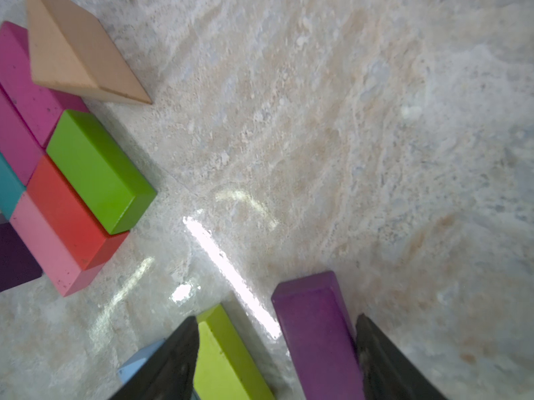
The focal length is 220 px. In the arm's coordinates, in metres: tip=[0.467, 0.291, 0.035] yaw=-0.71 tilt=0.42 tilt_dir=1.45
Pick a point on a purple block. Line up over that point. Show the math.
Purple block: at (318, 340)
Where the gripper would land: (283, 323)
Offset right in the image ≈ 0.015 m
Offset up in the image ≈ -0.005 m
Image right, in the arm's axes = (cos(yaw), sin(yaw)) = (cos(-0.71), sin(-0.71)) = (0.758, -0.652)
Image up, in the arm's axes = (-sin(yaw), cos(yaw)) = (0.652, 0.758)
Move = offset right * image right + offset up * image up = 0.015 * (0.758, -0.652) + (-0.005) * (0.652, 0.758) = (0.008, -0.014) m
New position = tip + move = (0.467, 0.291) + (0.008, -0.014) = (0.475, 0.277) m
Distance to move = sqrt(0.008^2 + (-0.014)^2) = 0.016 m
Already lined up (within 0.02 m)? 0.016 < 0.02, so yes
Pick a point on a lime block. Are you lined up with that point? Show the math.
Lime block: at (224, 353)
Where the gripper would land: (283, 323)
Offset right in the image ≈ -0.031 m
Offset up in the image ≈ -0.022 m
Image right, in the arm's axes = (cos(yaw), sin(yaw)) = (cos(-0.71), sin(-0.71)) = (0.758, -0.652)
Image up, in the arm's axes = (-sin(yaw), cos(yaw)) = (0.652, 0.758)
Move = offset right * image right + offset up * image up = -0.031 * (0.758, -0.652) + (-0.022) * (0.652, 0.758) = (-0.038, 0.004) m
New position = tip + move = (0.467, 0.291) + (-0.038, 0.004) = (0.429, 0.295) m
Distance to move = sqrt((-0.038)^2 + 0.004^2) = 0.038 m
Lined up (within 0.02 m)? 0.038 >= 0.02, so no
